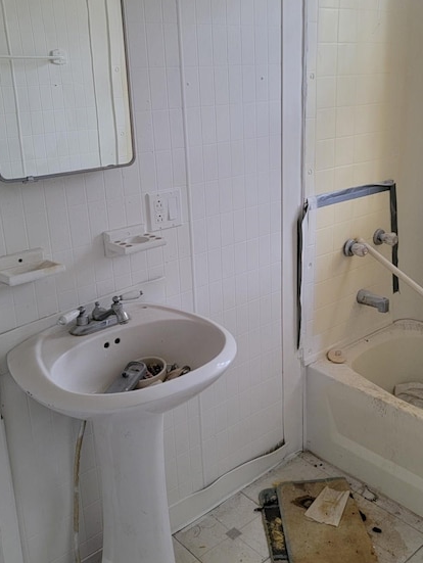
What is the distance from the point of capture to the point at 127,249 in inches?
62.8

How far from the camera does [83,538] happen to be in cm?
180

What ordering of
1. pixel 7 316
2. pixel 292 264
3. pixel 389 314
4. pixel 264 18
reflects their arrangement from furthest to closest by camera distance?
pixel 389 314 → pixel 292 264 → pixel 264 18 → pixel 7 316

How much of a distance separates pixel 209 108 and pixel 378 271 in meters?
1.18

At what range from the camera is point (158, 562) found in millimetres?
1595

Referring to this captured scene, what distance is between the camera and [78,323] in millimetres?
1548

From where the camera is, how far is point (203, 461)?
2.07 m

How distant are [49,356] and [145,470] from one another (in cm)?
39

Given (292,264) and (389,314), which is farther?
(389,314)

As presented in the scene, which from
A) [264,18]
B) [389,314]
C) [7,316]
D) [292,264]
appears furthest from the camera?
[389,314]

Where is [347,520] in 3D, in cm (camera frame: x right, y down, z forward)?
(48, 84, 203)

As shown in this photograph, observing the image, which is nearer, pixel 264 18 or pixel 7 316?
pixel 7 316

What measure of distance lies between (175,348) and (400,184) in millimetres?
1424

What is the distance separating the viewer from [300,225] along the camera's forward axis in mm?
2119

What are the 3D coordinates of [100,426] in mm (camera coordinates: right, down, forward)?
(-281, 368, 1478)

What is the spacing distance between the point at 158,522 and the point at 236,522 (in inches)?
22.7

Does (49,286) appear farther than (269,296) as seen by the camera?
No

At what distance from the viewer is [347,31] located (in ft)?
6.75

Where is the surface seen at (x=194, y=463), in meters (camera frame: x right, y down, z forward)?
(-0.06, 0.64, 2.04)

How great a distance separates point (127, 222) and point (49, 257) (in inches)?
9.9

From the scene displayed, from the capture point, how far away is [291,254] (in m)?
2.14

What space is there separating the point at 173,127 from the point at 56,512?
3.89ft

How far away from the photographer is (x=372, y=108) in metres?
2.25
